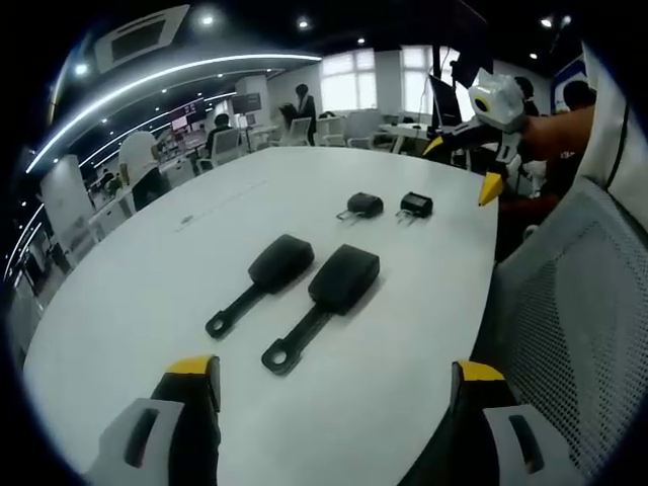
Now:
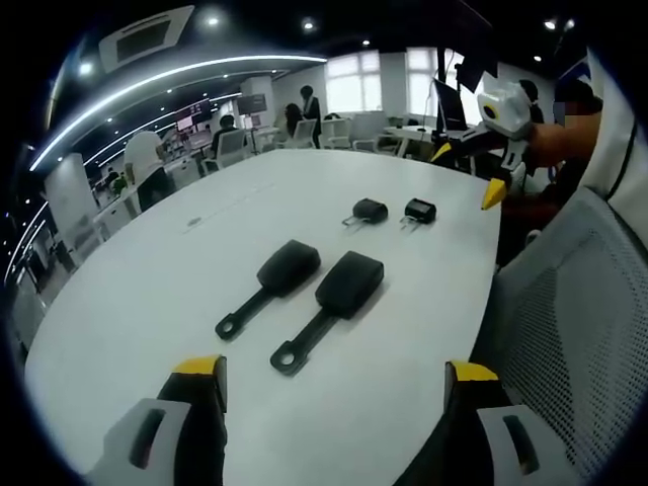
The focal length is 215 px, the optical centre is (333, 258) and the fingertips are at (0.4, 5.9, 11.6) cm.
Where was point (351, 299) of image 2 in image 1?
[345, 294]
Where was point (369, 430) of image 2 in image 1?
[367, 432]
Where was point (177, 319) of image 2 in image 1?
[168, 318]
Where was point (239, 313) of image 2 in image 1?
[229, 310]
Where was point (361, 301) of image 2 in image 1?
[357, 296]
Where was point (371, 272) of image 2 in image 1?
[366, 266]
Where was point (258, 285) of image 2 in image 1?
[250, 281]
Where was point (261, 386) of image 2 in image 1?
[253, 385]
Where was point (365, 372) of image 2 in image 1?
[361, 370]
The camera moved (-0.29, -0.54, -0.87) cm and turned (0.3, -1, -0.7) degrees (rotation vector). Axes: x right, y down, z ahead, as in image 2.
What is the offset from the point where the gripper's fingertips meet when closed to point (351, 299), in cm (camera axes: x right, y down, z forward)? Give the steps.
Same point in image 1: (345, 294)
Lens distortion: small
With the camera's turn undone = (345, 294) rotated by (-0.3, 1, 0.7) degrees = (348, 295)
Disparity in y = 295 - 299 = -4 px, too small to triangulate
Depth by eye: about 21.2 cm
Right of the camera = (x - centre x) * depth / focal length = (351 - 333) * 21.2 / 215 = 1.8 cm
Down from the camera = (y - centre y) * depth / focal length = (299 - 258) * 21.2 / 215 = 4.0 cm
From the fingertips = (right, down, depth) - fingertips = (1.8, 4.0, 21.2) - (0.4, 5.9, 11.6) = (1.4, -1.9, 9.6) cm
Between the fingers? no
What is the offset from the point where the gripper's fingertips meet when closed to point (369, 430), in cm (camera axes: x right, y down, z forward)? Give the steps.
Same point in image 1: (367, 432)
Lens distortion: too large to triangulate
Depth by eye: about 13.3 cm
Right of the camera: about 2.9 cm
Down from the camera: about 14.1 cm
From the fingertips = (right, down, depth) - fingertips = (2.9, 14.1, 13.3) - (0.4, 5.9, 11.6) = (2.5, 8.2, 1.7) cm
Between the fingers? no
